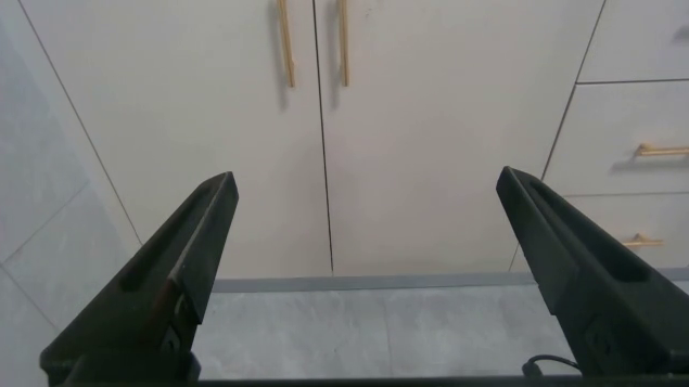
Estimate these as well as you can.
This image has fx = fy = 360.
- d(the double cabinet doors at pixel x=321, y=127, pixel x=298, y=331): 48.5 cm
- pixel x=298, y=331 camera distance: 81.2 cm
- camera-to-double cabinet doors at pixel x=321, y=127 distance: 59.2 cm
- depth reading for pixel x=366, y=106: 57.1 cm
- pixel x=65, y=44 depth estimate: 51.2 cm
